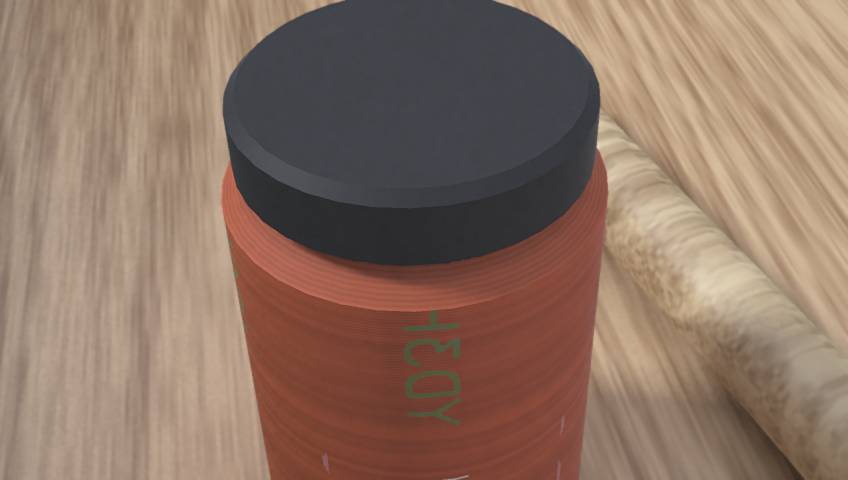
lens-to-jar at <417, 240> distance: 17 cm.
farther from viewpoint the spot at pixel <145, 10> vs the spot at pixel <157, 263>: The spot at pixel <145, 10>.
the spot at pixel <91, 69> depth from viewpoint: 40 cm.
